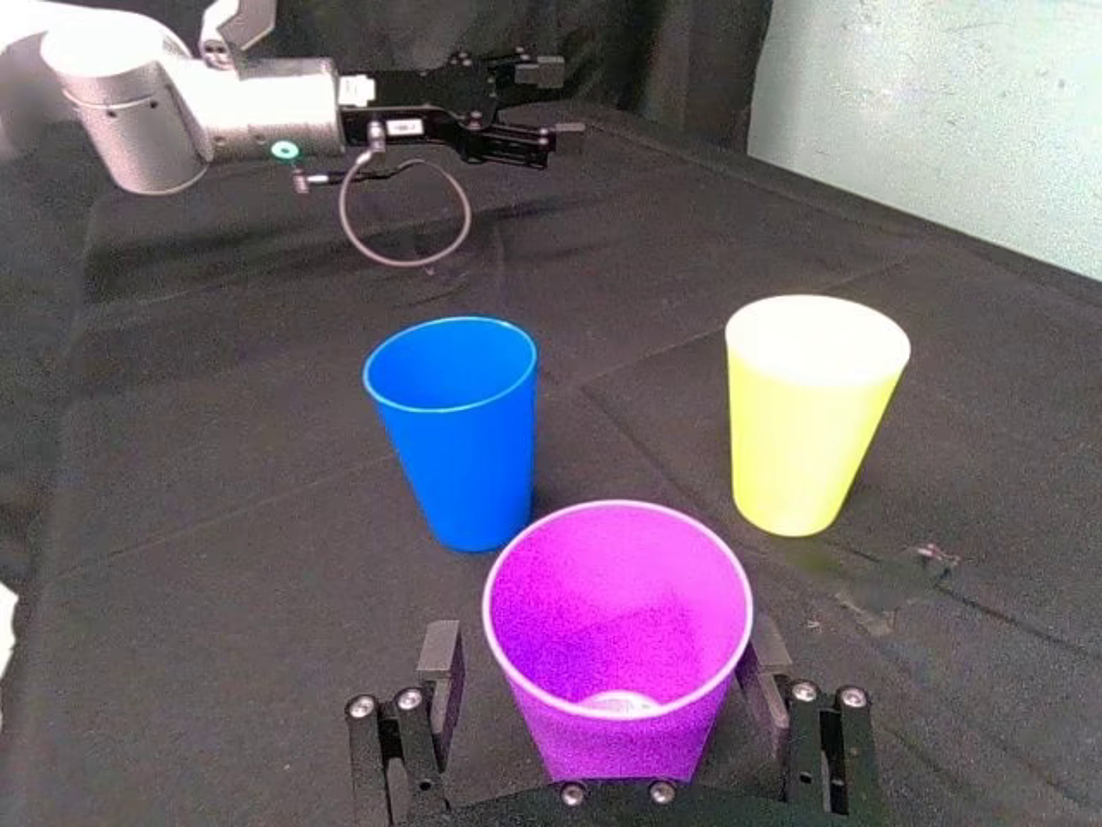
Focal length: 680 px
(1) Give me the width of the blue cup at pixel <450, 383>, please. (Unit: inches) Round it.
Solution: 2 in
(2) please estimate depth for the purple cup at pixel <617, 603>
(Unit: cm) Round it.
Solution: 19 cm
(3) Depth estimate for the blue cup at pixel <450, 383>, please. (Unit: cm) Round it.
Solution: 29 cm
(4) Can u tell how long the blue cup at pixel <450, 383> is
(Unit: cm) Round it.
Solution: 9 cm
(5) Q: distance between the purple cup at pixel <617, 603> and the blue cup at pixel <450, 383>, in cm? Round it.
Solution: 13 cm
